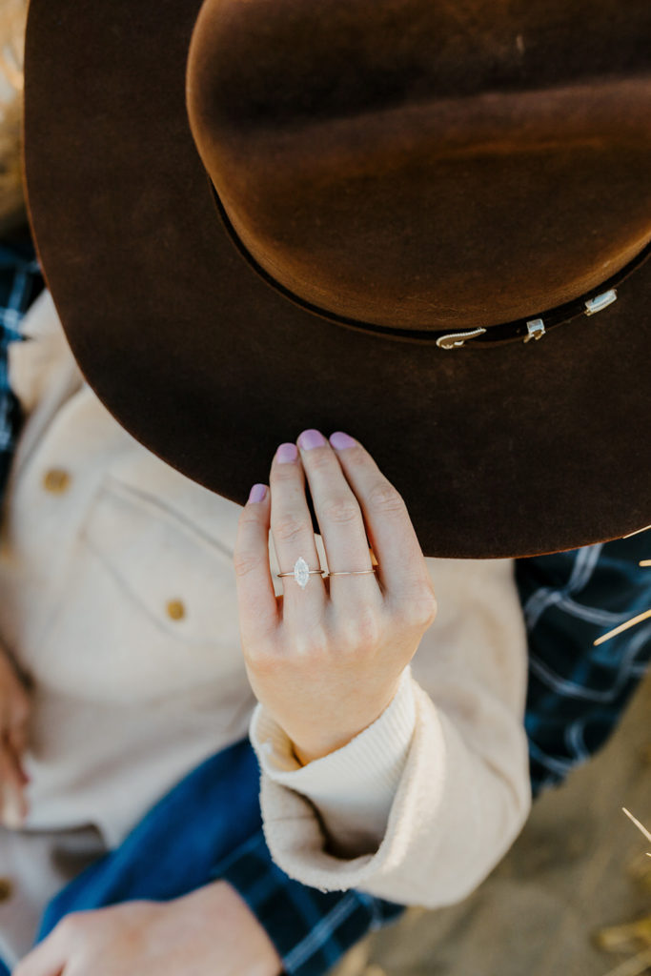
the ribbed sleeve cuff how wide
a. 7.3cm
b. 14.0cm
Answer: a
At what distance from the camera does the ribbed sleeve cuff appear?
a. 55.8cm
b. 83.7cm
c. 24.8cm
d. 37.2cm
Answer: a
